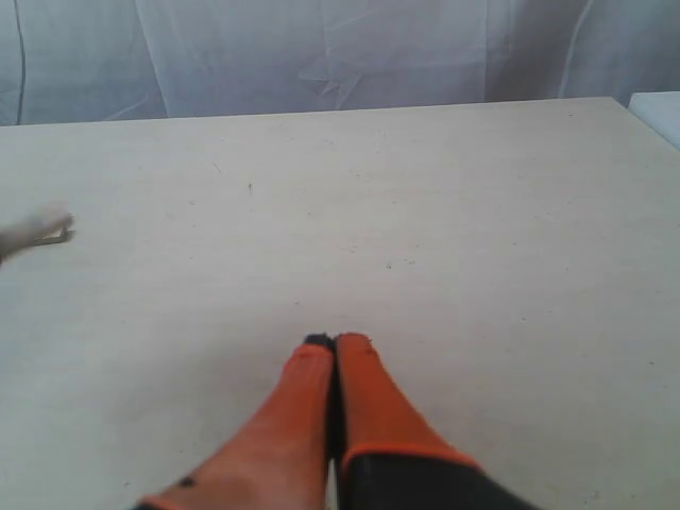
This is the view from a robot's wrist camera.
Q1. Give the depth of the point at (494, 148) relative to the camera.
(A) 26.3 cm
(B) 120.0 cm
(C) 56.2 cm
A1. C

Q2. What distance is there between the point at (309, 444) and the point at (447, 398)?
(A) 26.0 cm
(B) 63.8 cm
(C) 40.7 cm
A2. A

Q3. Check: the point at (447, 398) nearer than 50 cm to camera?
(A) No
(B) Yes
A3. B

